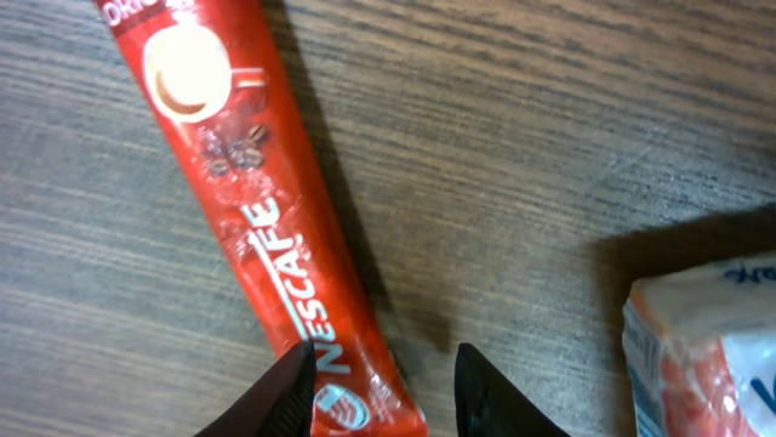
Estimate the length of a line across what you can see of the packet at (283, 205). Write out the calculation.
Actual size ~ 2.6 cm
Endpoints: (218, 239), (324, 185)
Apparent size = sqrt((324 - 218)**2 + (239 - 185)**2) = 119 px
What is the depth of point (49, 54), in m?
0.085
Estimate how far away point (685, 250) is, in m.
0.088
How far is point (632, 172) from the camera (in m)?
0.083
